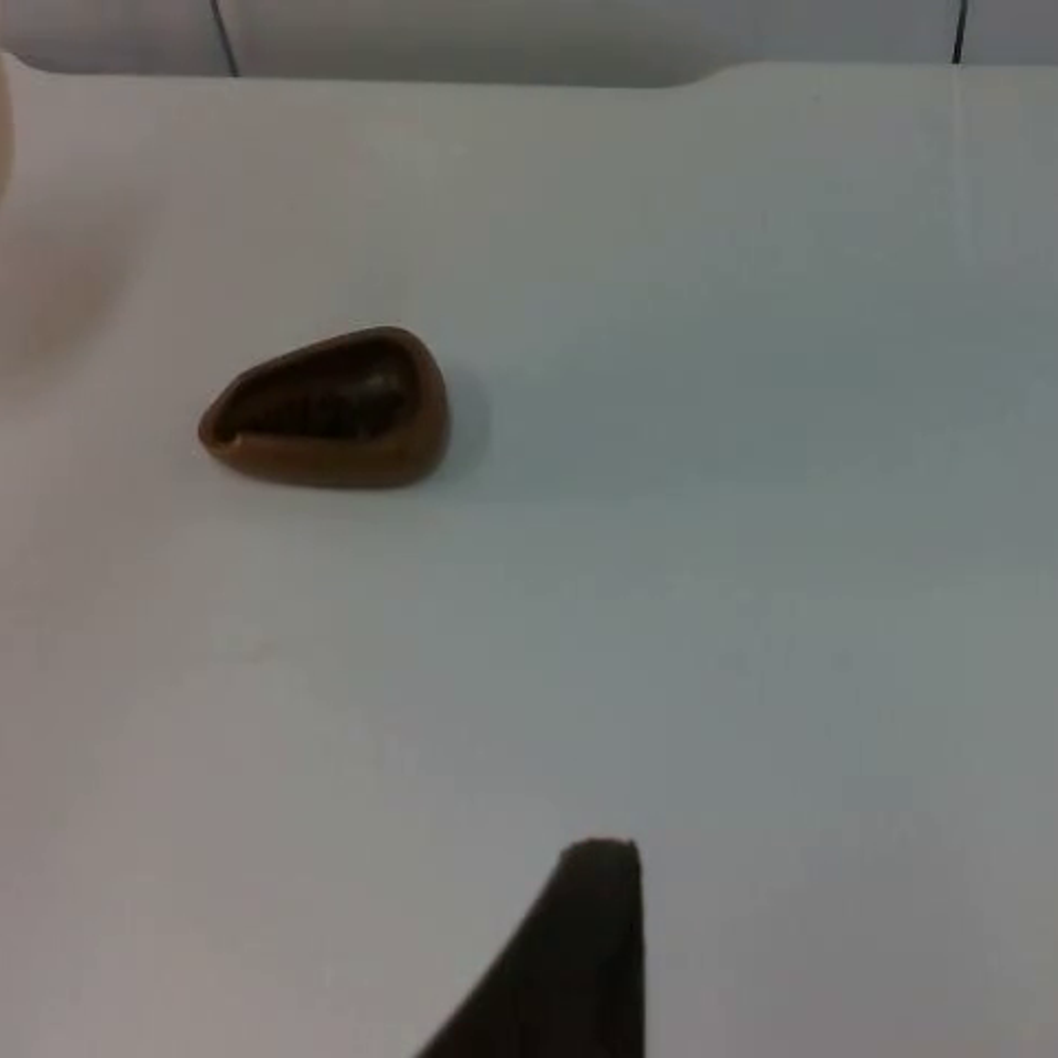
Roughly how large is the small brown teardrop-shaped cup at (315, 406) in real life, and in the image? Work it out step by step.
Physical size ~ 9.1 cm
Edge pixels: (210, 406), (448, 406)
Apparent size = 448 - 210 = 238 px
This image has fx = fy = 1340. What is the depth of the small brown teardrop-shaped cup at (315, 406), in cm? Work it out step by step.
Depth = focal length * physical size / apparent size = 1340 * 9.1 / 238 = 51.2 cm
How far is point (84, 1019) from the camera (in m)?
0.397
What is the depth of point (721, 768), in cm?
44.6
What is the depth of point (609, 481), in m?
0.533
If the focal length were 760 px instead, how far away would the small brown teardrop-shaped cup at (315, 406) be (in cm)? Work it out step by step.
Depth = focal length * physical size / apparent size = 760 * 9.1 / 238 = 29.1 cm
